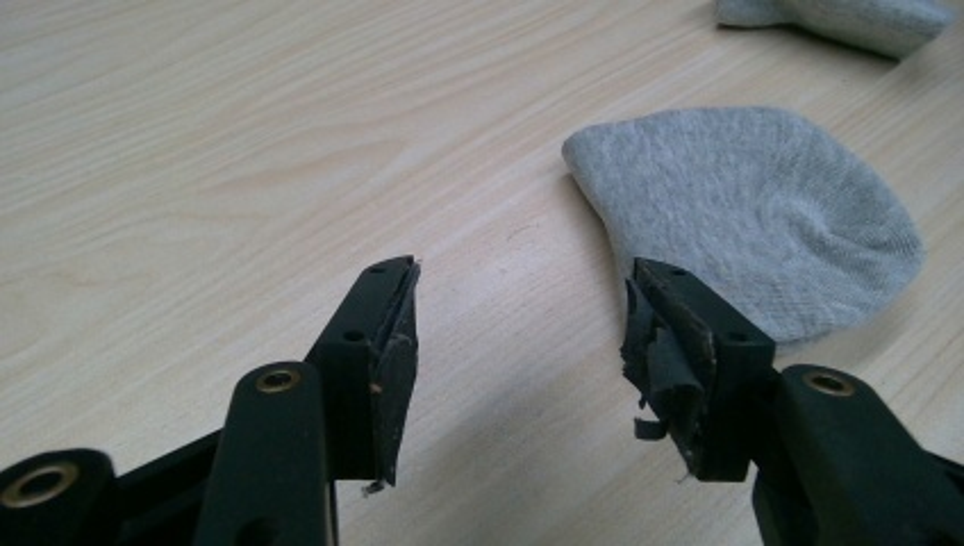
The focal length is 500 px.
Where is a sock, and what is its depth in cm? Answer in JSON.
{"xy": [730, 194], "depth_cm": 14.4}
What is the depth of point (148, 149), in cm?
18.6
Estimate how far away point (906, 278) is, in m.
0.127
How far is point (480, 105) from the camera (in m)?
0.194
